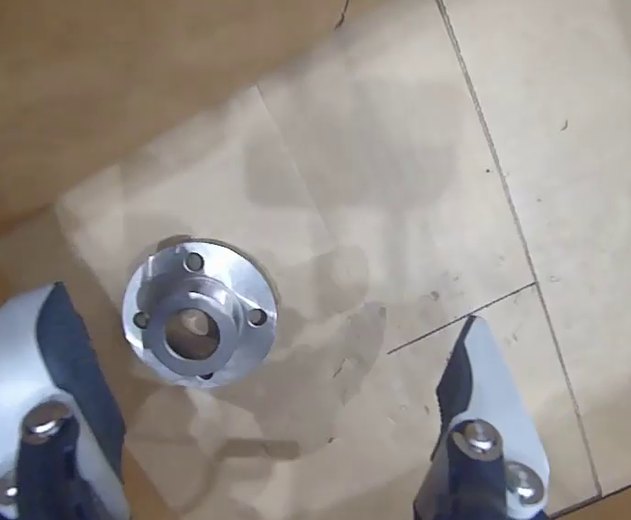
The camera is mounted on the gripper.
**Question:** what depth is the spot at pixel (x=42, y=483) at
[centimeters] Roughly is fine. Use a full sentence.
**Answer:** The spot at pixel (x=42, y=483) lies at roughly 6 centimeters from the camera.

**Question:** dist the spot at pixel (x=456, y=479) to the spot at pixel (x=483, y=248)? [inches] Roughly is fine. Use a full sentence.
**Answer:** The distance separating the spot at pixel (x=456, y=479) and the spot at pixel (x=483, y=248) is roughly 4 inches.

